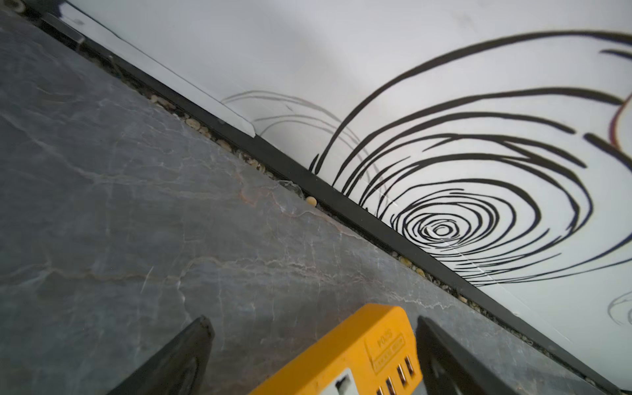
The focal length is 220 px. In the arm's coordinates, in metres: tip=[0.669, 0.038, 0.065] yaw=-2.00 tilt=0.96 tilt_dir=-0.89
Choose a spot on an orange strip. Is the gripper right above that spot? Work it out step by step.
Orange strip: pixel (359, 355)
Where the gripper would land: (261, 316)
Gap right in the picture ≈ 0.054 m
Gap up in the picture ≈ -0.022 m
Picture right, in the arm's axes = (cos(yaw), sin(yaw)) = (cos(-2.00), sin(-2.00)) = (-0.416, -0.909)
Picture up, in the arm's axes = (-sin(yaw), cos(yaw)) = (0.909, -0.416)
Move = gap right × picture right + gap up × picture up = 0.054 × (-0.416, -0.909) + (-0.022) × (0.909, -0.416) = (-0.042, -0.040) m
New position = tip + move = (0.669, 0.038) + (-0.042, -0.040) = (0.627, -0.002) m
Distance to move = √((-0.042)² + (-0.040)²) = 0.058 m
Lined up (within 0.02 m)? 0.058 ≥ 0.02, so no
